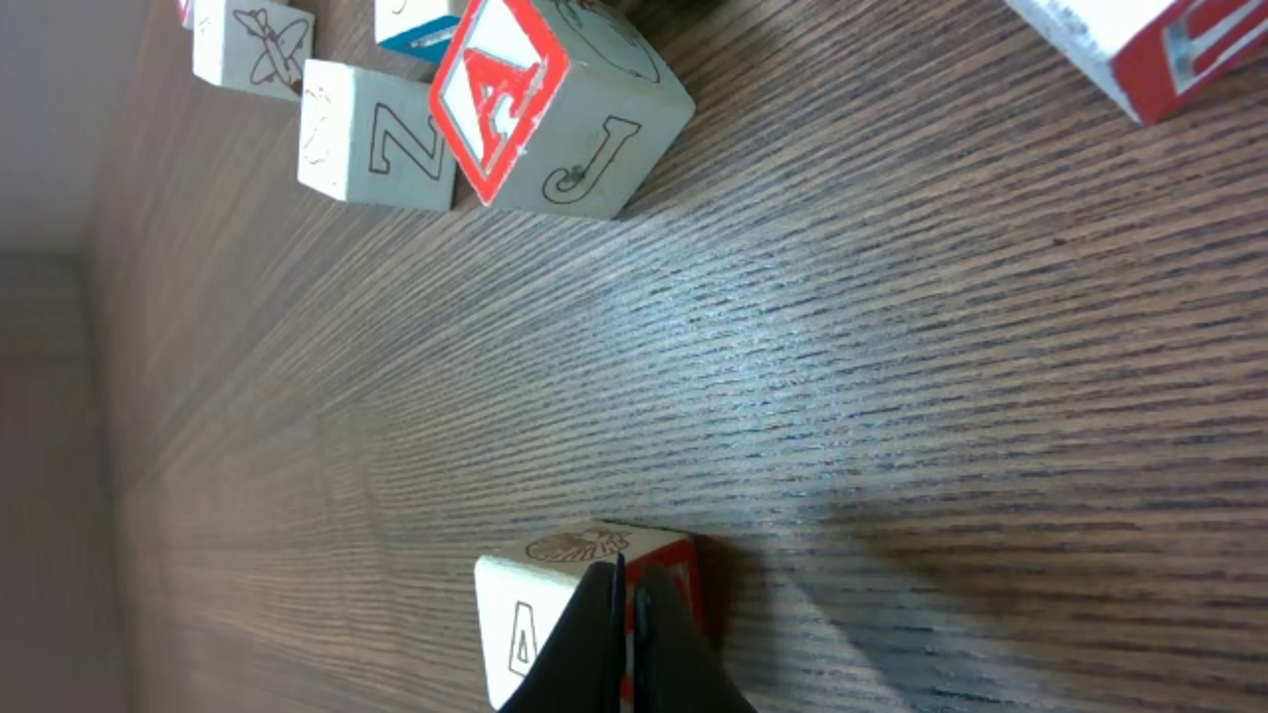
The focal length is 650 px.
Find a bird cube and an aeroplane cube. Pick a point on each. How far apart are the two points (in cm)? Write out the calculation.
Bird cube: at (561, 101), depth ~ 9.7 cm
Aeroplane cube: at (377, 159), depth ~ 15.3 cm
Offset across the image ~ 5.0 cm
Depth offset = 15.3 - 9.7 = 5.6 cm
Distance = sqrt(offset across the image**2 + depth offset**2) = sqrt(5.0**2 + 5.6**2) = 7.5 cm
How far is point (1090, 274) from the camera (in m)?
0.077
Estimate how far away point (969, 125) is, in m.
0.085
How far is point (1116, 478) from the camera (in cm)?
7.7
